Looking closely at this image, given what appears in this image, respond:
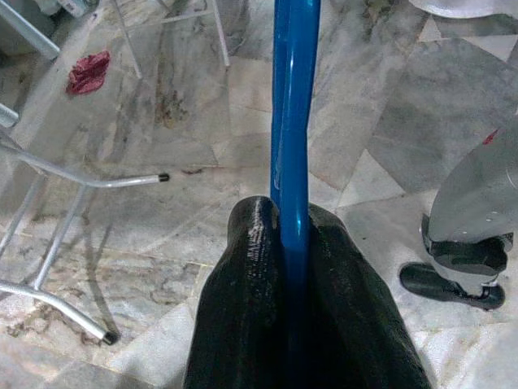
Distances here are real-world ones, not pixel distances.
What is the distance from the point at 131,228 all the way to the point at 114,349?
1.101ft

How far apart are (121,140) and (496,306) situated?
1.181 metres

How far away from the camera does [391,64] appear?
0.997 metres

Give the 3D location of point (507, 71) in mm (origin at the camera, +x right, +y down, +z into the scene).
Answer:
(679, -335, 894)

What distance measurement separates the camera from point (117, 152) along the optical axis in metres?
1.171

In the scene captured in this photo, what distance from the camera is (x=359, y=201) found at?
83.5cm

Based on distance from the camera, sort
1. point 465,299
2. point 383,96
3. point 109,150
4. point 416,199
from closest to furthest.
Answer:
1. point 465,299
2. point 416,199
3. point 383,96
4. point 109,150

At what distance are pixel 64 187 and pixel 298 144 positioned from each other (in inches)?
51.40

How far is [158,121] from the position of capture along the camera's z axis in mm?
1173

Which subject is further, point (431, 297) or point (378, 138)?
point (378, 138)

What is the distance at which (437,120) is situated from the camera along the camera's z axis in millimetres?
875

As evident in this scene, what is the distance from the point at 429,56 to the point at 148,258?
1016 millimetres

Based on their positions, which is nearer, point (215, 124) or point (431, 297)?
point (431, 297)

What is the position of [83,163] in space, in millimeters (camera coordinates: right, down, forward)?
(-643, -115, 1202)

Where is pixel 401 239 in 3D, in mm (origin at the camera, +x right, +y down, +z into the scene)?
(331, 105, 763)

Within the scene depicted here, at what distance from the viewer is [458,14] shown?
987 millimetres

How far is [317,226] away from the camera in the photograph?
0.235 feet

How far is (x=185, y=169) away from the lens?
1037 mm

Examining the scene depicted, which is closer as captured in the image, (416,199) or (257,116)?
(416,199)

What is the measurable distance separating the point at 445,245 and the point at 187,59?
1177 millimetres

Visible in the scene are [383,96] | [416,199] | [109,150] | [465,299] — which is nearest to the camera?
[465,299]

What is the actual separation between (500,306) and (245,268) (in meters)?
0.782

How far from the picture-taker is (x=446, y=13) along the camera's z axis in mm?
993
